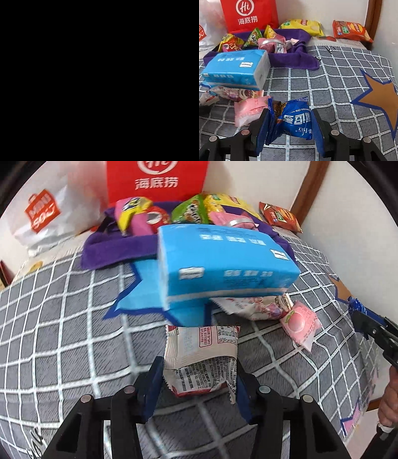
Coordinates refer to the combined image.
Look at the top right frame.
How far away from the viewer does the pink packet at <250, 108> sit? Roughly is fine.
Approx. 0.17 metres
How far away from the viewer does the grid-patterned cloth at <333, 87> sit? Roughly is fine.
Approx. 0.23 metres
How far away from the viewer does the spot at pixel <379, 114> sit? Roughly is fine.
Approx. 0.17 metres
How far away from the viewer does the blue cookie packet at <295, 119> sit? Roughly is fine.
Approx. 0.11 metres
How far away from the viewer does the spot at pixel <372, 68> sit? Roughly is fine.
Approx. 0.29 metres
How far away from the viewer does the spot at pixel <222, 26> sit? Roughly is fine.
Approx. 0.39 metres
